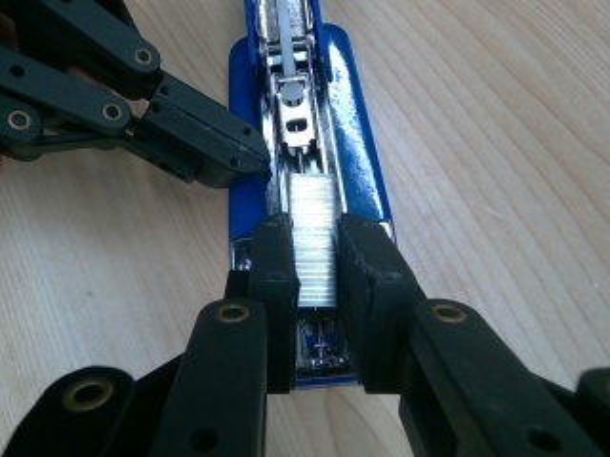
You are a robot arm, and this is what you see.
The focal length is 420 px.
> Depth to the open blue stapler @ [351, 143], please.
14.8 cm or so.
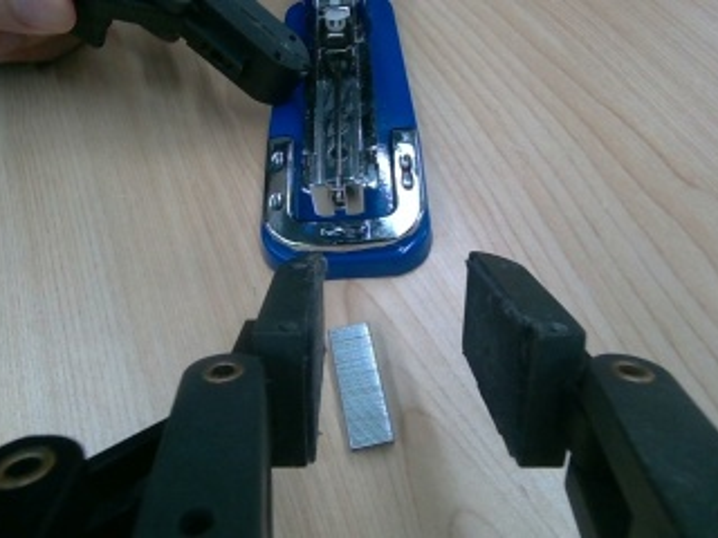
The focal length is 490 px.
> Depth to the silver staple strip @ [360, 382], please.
14.2 cm or so.
